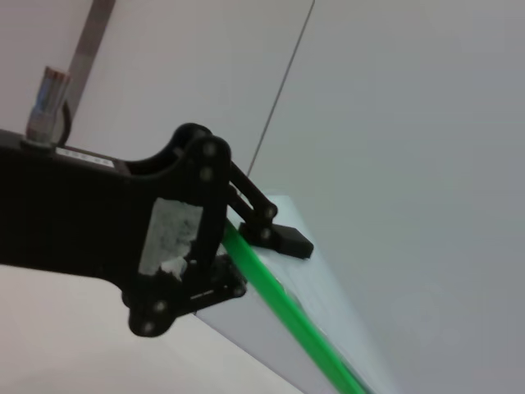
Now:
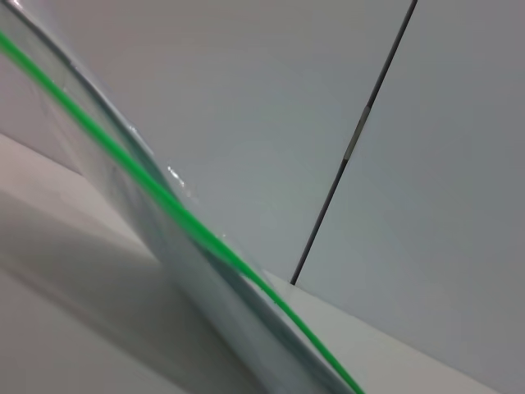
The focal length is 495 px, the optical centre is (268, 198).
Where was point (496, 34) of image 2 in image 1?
out of view
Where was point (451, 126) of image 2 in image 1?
out of view
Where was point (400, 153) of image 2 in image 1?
out of view
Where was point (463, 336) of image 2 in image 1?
out of view
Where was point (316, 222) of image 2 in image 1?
out of view
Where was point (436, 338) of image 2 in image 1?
out of view
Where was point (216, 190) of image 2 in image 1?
out of view
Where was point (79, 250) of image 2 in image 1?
out of view
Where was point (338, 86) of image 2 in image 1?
out of view
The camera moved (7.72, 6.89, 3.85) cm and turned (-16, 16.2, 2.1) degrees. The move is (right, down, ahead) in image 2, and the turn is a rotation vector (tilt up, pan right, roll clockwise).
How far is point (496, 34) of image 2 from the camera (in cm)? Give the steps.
Match in image 1: out of view, so can't triangulate
Depth ≈ 38.8 cm
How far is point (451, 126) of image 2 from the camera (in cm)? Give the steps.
Match in image 1: out of view, so can't triangulate
Depth ≈ 40.6 cm
